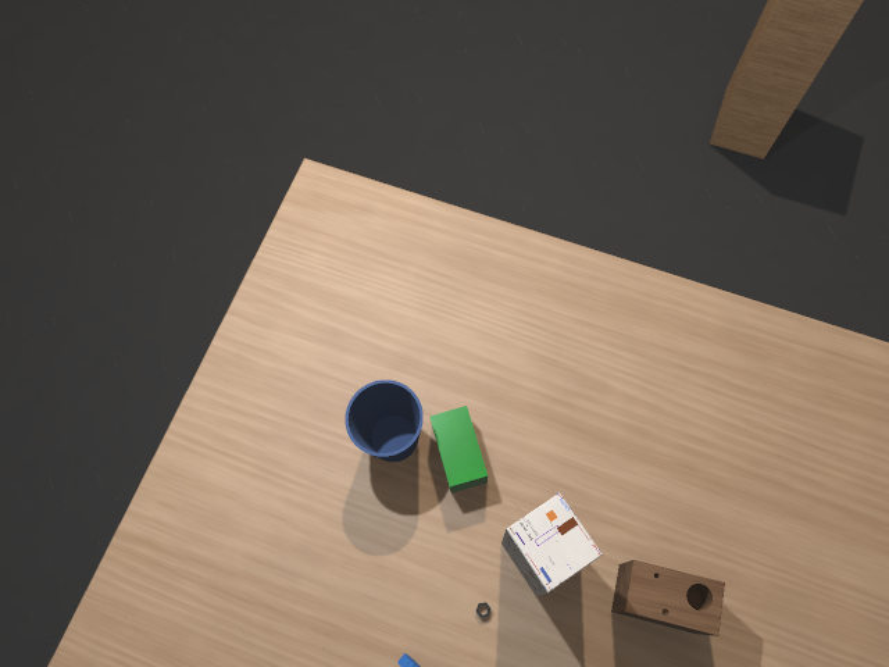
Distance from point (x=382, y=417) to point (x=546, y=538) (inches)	9
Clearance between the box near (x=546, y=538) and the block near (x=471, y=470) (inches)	2
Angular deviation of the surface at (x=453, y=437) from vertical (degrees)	90
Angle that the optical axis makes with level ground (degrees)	70
